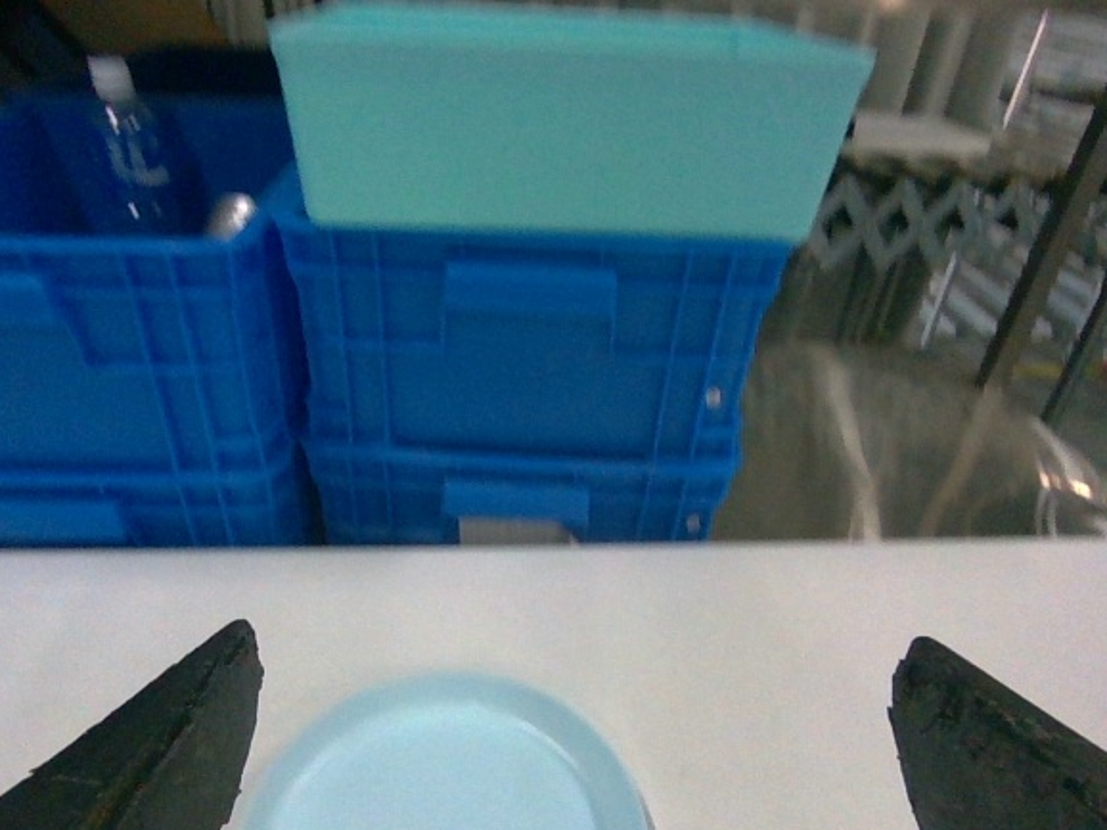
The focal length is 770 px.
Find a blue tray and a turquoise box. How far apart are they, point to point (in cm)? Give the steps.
Blue tray: at (445, 804), depth ~ 37.5 cm
Turquoise box: at (550, 115), depth ~ 40.8 cm
Gap across the image ~ 35.7 cm
Depth gap = 40.8 - 37.5 = 3.3 cm
Straight-line distance = sqrt(gap across the image**2 + depth gap**2) = sqrt(35.7**2 + 3.3**2) = 35.9 cm
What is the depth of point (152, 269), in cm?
42.4
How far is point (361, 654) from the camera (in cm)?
45.3
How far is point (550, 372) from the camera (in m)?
0.507
